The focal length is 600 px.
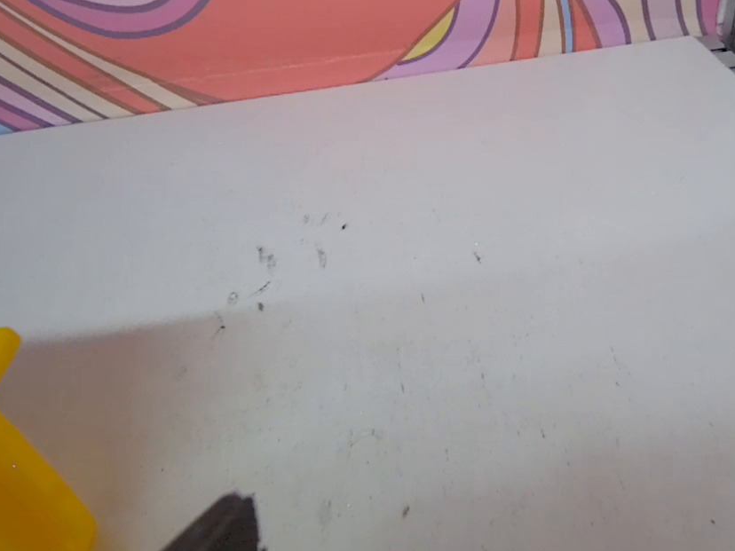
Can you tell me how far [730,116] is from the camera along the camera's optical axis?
0.317 metres

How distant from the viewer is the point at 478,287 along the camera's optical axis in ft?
0.880

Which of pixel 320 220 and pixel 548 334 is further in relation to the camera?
pixel 320 220

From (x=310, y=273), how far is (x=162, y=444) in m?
0.086

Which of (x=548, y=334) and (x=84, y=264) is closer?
(x=548, y=334)

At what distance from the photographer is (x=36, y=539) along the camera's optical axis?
0.195 m

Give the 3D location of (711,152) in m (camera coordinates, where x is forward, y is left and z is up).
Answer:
(0.299, -0.193, 0.064)

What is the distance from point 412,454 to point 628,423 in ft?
0.255

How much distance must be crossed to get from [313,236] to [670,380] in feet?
0.594

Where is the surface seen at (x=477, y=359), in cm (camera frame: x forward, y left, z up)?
(24.3, -4.5, -3.1)

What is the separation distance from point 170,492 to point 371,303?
0.094 metres

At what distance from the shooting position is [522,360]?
0.780ft

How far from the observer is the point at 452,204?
31.3 centimetres

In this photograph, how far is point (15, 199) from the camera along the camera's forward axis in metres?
0.387

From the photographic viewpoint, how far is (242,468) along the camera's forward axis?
0.236 m

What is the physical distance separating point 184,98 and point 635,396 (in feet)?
1.228

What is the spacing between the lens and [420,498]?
211 mm

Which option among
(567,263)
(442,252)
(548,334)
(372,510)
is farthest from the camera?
(442,252)

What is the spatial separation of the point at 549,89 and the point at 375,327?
0.210 meters

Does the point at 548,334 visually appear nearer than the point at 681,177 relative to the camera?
Yes

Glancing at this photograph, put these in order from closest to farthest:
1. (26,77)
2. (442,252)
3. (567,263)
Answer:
1. (567,263)
2. (442,252)
3. (26,77)

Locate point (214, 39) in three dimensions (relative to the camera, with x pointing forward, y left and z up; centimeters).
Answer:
(43.8, 10.1, 15.5)

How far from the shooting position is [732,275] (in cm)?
24.0
